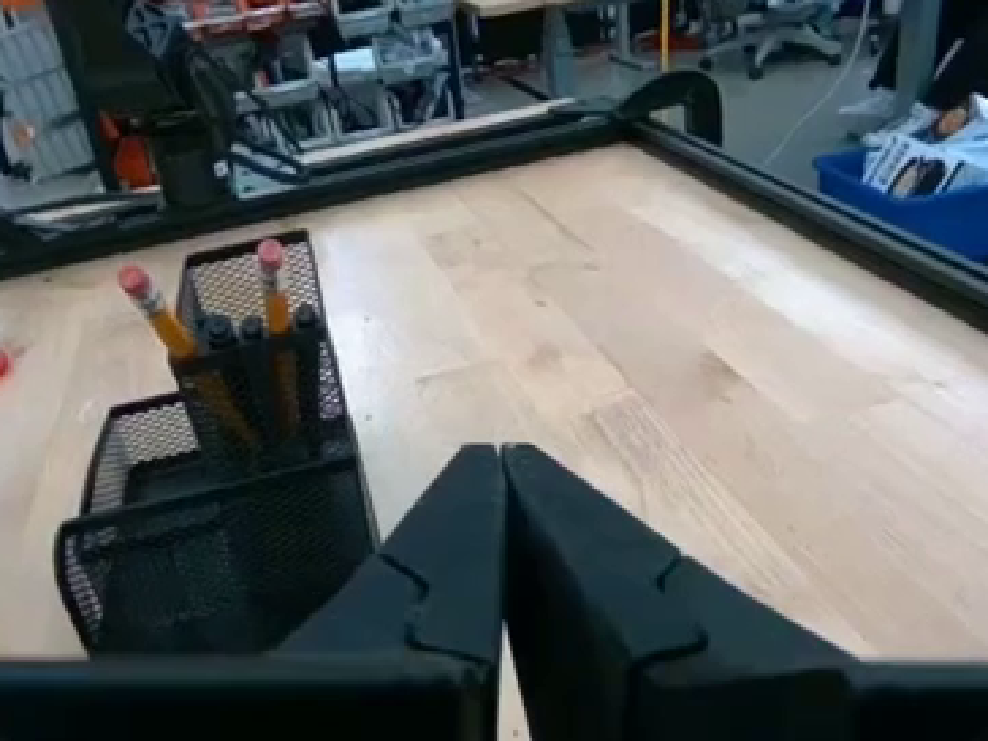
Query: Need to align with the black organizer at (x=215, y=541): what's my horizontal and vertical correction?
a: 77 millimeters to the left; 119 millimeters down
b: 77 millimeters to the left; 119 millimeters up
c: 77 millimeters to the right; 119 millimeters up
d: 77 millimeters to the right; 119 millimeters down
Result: a
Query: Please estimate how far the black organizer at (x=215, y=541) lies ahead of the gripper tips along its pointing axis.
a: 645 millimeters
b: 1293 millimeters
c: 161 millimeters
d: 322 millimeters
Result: c
